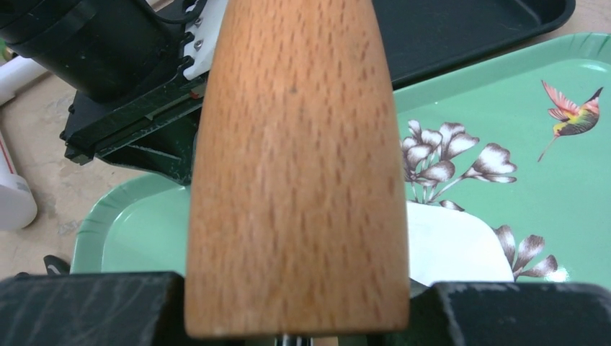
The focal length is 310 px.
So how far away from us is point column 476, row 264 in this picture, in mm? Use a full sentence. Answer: The estimated depth of point column 476, row 264 from the camera is 192mm.
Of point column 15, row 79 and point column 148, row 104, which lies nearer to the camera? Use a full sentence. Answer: Weighing point column 15, row 79 against point column 148, row 104 for camera distance, the nearer is point column 148, row 104.
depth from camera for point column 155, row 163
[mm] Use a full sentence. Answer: The estimated depth of point column 155, row 163 from the camera is 229mm.
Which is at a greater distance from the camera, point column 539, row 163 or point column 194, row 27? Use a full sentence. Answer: Of point column 539, row 163 and point column 194, row 27, the one farther from the camera is point column 539, row 163.
